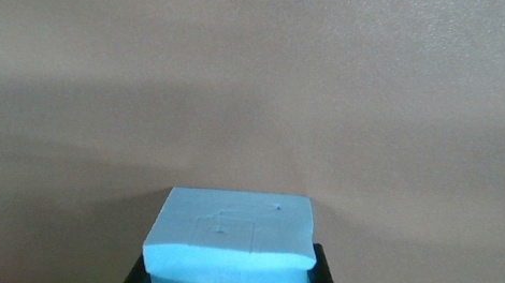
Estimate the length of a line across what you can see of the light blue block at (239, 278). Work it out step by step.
Real span: about 4.9 cm
Edge pixels: (152, 278), (306, 278)
Apparent span = 306 - 152 = 154 px
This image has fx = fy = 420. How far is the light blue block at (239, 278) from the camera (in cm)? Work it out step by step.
Depth = focal length * real span / apparent span = 420 * 4.9 / 154 = 13.4 cm
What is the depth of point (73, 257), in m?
0.192
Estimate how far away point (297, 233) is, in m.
0.146
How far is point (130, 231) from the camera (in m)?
0.189
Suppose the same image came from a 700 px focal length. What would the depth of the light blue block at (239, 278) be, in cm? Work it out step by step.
Depth = focal length * real span / apparent span = 700 * 4.9 / 154 = 22.3 cm
